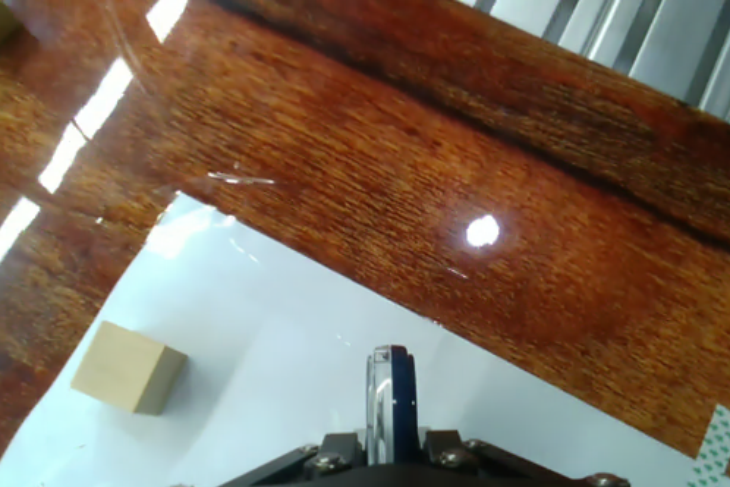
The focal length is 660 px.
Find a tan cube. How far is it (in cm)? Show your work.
Pixel: (129, 367)
Endpoints: (87, 352), (169, 390)
Span in pixels = sqrt((169 - 87)**2 + (390 - 352)**2) = 90 px
Physical span ~ 3.8 cm
Depth = focal length * physical span / span in pixels = 660 * 3.8 / 90 = 27.9 cm
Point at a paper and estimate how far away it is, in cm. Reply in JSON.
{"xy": [276, 324], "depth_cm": 31.0}
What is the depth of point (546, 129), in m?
0.337
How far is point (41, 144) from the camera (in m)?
0.335
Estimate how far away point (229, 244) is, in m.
0.321
